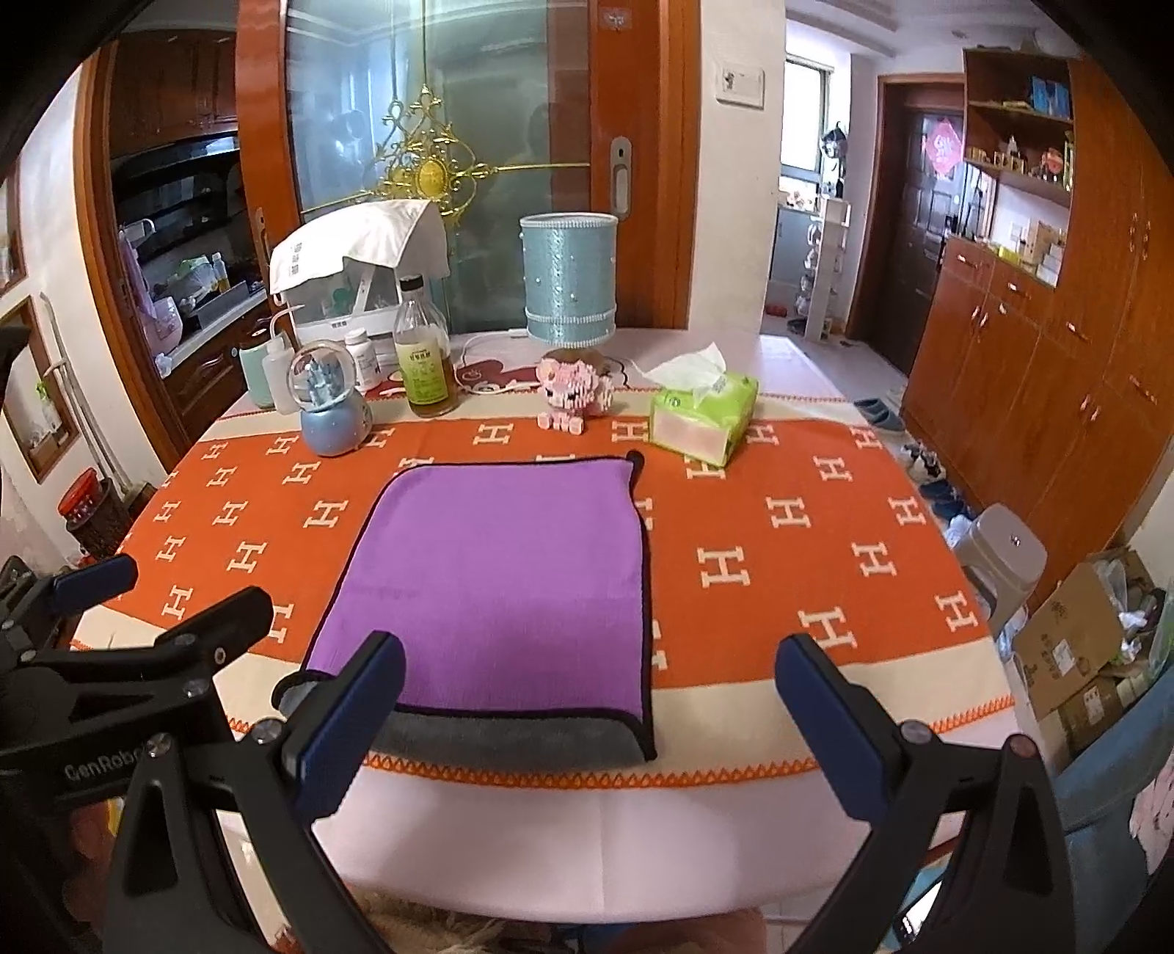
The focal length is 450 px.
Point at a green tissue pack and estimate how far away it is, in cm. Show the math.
Pixel: (703, 425)
Opposite edges: (655, 394), (746, 426)
Apparent size = sqrt((746 - 655)^2 + (426 - 394)^2) = 96 px
Real size ≈ 11.3 cm
Distance = focal length * real size / apparent size = 450 * 11.3 / 96 = 53.0 cm
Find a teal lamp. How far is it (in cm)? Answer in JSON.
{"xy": [569, 249], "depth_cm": 52.2}
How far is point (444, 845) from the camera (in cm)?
23.0
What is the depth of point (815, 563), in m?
0.40
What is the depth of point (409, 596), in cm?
37.8
